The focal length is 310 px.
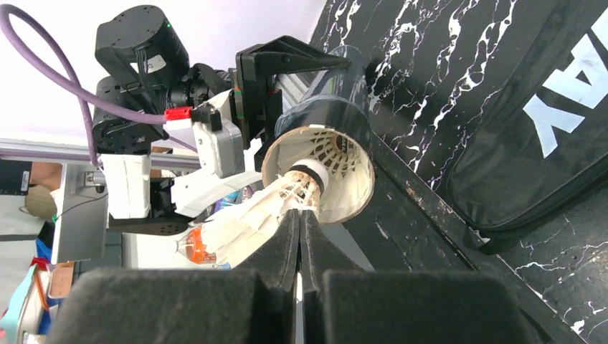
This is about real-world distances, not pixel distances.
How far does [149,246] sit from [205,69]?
254.3 centimetres

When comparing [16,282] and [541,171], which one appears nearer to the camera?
[541,171]

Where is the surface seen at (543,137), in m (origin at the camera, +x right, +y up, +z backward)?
(0.229, 0.036, -0.294)

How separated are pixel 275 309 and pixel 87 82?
2.413 feet

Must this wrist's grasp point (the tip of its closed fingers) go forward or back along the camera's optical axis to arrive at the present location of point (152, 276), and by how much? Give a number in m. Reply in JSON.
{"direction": "back", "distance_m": 0.116}

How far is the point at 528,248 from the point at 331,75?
0.260 m

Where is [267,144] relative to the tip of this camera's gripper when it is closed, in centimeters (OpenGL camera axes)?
(-3.8, 5.2, -17.8)

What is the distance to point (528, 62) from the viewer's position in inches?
12.15

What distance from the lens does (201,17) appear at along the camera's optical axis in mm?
615

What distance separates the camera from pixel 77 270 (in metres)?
2.118

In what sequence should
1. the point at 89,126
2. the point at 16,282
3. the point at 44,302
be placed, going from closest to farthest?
the point at 89,126
the point at 44,302
the point at 16,282

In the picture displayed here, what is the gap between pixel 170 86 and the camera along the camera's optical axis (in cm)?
31.1

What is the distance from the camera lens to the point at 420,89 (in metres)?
0.424

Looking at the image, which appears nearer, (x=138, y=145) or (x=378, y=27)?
(x=138, y=145)

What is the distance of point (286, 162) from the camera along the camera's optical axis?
0.634ft

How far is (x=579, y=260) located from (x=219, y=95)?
0.356 meters

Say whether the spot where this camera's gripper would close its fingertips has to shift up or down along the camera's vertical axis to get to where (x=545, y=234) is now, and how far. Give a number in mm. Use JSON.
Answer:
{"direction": "down", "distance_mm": 37}

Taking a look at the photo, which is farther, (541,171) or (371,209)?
(371,209)

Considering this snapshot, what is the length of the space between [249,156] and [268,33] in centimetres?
36.0

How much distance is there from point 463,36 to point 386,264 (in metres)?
0.317

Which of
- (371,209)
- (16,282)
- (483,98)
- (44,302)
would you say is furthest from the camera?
(16,282)

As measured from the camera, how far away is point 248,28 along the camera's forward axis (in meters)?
0.664

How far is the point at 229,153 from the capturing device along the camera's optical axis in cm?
25.0

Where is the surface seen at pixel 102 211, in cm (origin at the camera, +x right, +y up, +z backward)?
(-58.8, -10.7, -89.6)

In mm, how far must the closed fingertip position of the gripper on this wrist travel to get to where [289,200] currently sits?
20

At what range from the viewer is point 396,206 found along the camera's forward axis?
0.450 metres

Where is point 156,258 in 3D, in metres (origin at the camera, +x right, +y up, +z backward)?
(-1.168, -0.657, -2.435)
